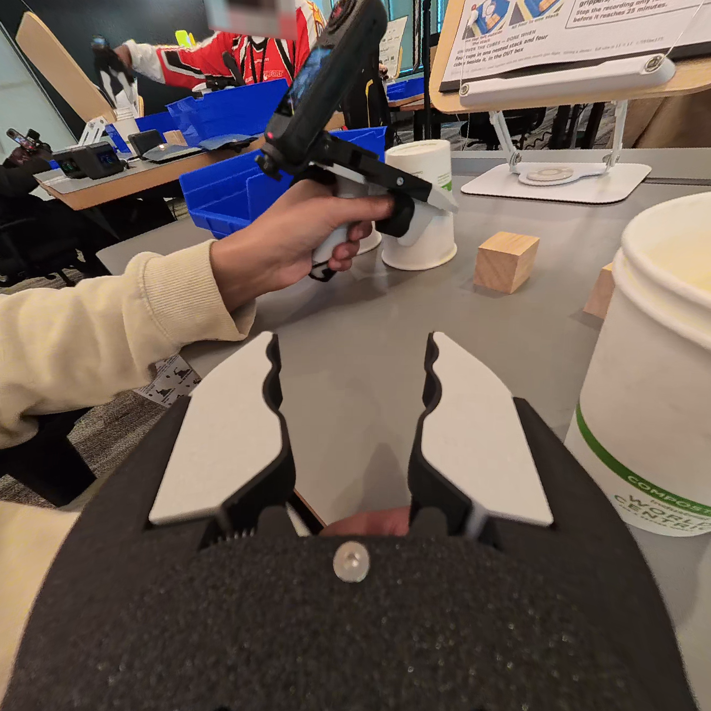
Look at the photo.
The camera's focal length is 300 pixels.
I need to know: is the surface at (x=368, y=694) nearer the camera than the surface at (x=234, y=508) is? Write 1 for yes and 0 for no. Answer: 1
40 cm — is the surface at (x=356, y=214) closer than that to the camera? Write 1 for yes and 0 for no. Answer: 1
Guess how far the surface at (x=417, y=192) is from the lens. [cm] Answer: About 25.9 cm.
